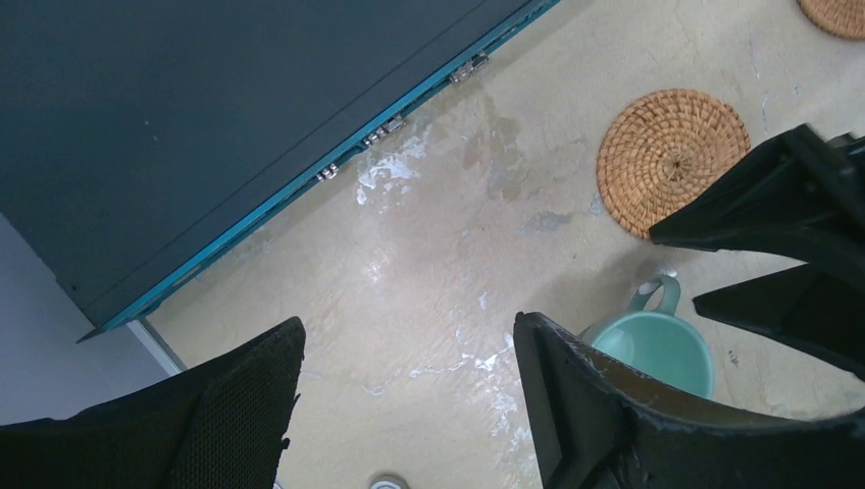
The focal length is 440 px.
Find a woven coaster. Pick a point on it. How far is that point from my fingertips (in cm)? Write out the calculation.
Where the fingertips would meet: pixel (415, 323), depth ≈ 14.8 cm
Woven coaster: pixel (676, 140), depth ≈ 30.0 cm
Forward = object depth − fingertip depth = 30.0 − 14.8 = 15.2 cm
Right of the fingertips ≈ 17.2 cm
Down from the fingertips ≈ -10.0 cm
Total distance = √(forward² + right² + down²) = √(15.2² + 17.2² + (-10.0)²) = 25.0 cm
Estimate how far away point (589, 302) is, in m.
0.322
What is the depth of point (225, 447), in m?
0.090
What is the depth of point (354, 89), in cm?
26.5
